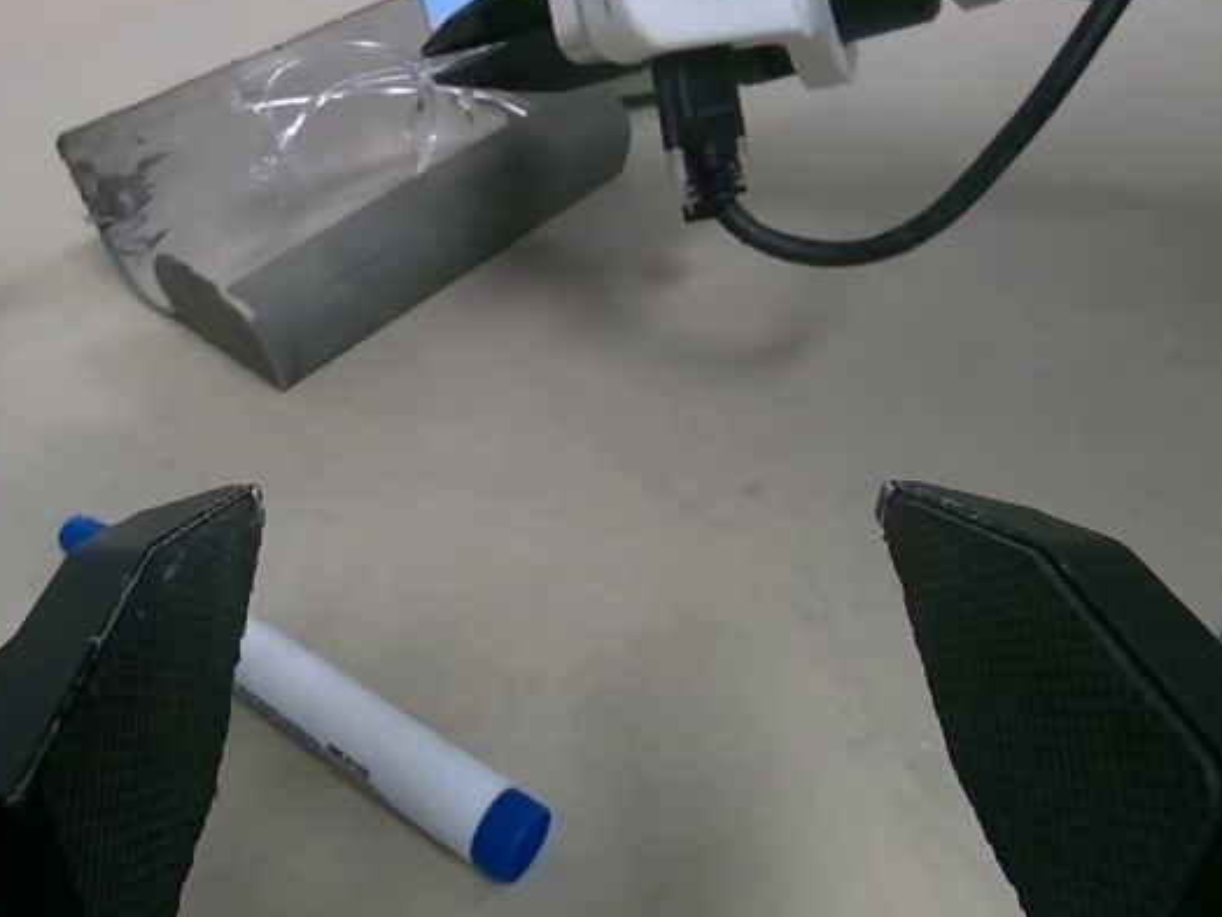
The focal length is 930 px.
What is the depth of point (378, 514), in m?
0.210
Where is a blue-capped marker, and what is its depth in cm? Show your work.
Position in the image: (437, 785)
Edge pixels: (362, 785), (407, 717)
Size in the image = √((407 − 362)² + (785 − 717)²) = 82 px
Real size ≈ 1.3 cm
Distance = focal length × real size ÷ size in the image = 930 × 1.3 ÷ 82 = 14.7 cm
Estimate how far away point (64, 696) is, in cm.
6.2
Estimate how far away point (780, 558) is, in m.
0.188
